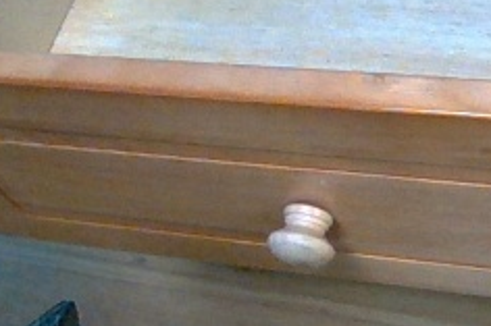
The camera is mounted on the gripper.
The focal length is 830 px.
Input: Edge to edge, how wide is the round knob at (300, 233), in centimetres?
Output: 2.1
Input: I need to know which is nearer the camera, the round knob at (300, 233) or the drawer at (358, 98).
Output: drawer
